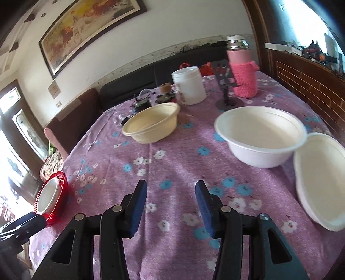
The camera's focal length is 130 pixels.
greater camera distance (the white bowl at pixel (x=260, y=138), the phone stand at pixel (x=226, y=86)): The phone stand.
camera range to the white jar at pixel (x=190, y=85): 349 mm.
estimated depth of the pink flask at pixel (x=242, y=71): 267 mm.
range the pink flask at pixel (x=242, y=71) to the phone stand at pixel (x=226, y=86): 67 mm.
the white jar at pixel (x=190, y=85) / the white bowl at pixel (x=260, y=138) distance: 245 mm.
